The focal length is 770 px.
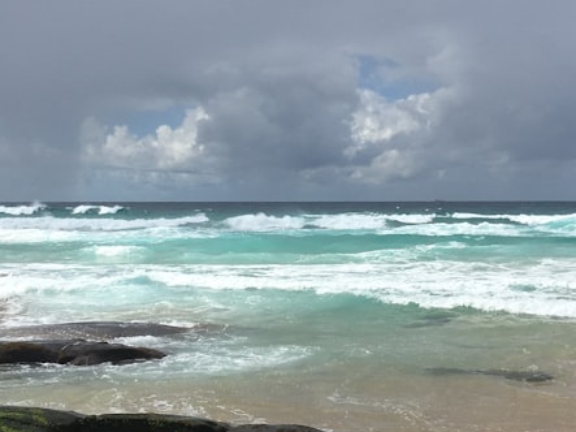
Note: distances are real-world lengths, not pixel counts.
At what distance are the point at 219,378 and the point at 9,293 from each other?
1247cm

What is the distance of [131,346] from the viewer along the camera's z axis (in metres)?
14.2

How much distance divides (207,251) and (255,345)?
24313mm

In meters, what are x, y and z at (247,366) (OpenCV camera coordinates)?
(-0.68, 2.55, 13.11)

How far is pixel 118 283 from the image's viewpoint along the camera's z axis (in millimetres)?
24823

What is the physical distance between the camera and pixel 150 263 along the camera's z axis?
105 feet

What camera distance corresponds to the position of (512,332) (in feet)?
52.9

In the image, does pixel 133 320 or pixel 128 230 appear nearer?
pixel 133 320

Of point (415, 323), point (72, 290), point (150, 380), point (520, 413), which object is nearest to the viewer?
point (520, 413)

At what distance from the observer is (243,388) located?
1165cm

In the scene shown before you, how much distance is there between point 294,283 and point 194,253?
14.4 m

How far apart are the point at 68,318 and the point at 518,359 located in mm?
10563

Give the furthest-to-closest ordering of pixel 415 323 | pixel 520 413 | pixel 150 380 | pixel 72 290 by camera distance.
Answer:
pixel 72 290, pixel 415 323, pixel 150 380, pixel 520 413

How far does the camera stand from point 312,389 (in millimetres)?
11557

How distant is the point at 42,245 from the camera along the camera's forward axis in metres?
44.9

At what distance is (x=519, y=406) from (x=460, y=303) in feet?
30.6

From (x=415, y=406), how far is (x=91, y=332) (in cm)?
796

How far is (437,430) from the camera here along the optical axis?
377 inches

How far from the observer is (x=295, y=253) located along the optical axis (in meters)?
38.2

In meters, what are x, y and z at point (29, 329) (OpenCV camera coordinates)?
(-5.49, 2.43, 16.58)

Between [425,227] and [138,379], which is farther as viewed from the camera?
[425,227]

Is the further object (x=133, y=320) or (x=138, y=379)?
(x=133, y=320)

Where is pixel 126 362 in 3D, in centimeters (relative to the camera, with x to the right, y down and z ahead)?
(-279, 255, 1350)
